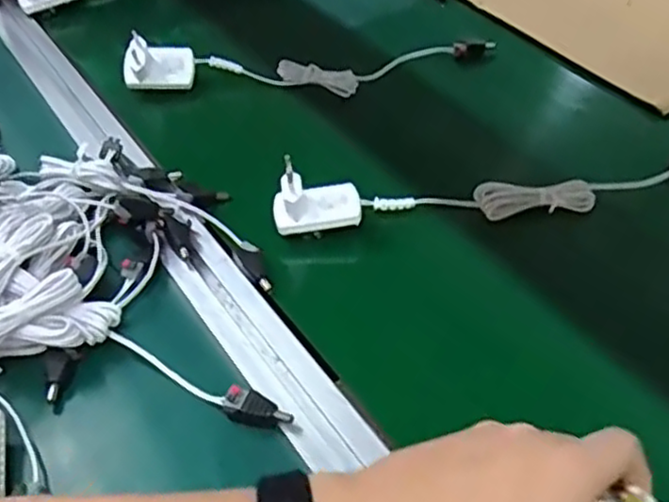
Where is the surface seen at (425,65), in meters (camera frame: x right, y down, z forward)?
(0.085, -0.173, 0.648)

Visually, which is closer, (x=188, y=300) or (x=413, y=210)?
(x=188, y=300)

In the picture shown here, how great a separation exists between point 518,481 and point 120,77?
1.642 feet

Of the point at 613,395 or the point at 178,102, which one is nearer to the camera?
the point at 613,395

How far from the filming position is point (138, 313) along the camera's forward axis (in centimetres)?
45.2

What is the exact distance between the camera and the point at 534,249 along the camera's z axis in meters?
0.51

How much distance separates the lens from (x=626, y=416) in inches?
19.69

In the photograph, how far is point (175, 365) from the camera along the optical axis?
411mm

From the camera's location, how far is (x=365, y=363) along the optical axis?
1.604 feet

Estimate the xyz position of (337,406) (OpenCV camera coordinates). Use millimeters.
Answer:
(2, 88, 391)

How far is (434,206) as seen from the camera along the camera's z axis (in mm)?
511

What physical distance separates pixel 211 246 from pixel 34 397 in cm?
15.3

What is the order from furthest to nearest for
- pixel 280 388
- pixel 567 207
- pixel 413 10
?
pixel 413 10
pixel 567 207
pixel 280 388

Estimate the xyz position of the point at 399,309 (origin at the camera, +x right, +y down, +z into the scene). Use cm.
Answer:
(4.7, 4.2, 49.8)

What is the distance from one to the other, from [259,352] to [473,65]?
0.38m

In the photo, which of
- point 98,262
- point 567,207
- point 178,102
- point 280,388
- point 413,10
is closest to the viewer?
point 280,388

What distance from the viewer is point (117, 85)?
24.47 inches

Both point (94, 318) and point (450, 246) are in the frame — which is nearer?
point (94, 318)

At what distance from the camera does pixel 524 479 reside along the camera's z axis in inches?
10.81

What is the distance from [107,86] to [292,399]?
37.4 centimetres

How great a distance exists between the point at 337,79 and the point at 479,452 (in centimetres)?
41.1

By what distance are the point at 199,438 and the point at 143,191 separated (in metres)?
0.20

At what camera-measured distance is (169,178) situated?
51.5 centimetres
